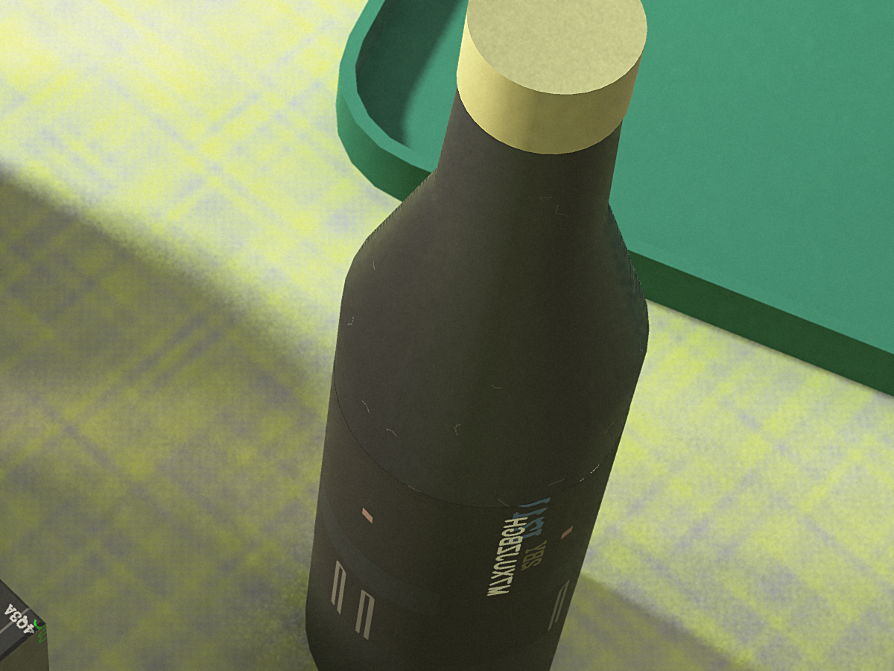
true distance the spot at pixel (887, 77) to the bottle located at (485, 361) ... 0.27 m.
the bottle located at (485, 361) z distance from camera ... 0.51 m.
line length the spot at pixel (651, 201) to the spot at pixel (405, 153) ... 0.07 m.
